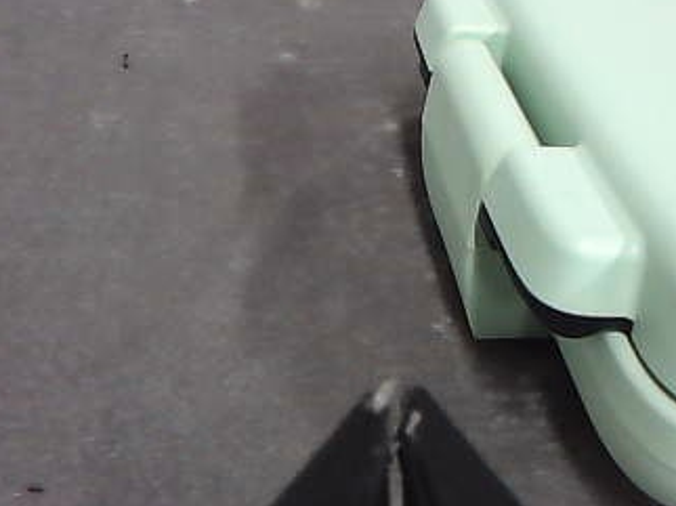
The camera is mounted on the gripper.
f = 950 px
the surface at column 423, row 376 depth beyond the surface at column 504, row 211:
4.5 centimetres
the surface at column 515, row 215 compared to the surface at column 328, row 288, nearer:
the surface at column 515, row 215
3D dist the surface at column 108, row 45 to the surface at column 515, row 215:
27.8 centimetres
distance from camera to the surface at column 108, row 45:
45.8 centimetres
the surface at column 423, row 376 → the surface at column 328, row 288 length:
5.0 centimetres
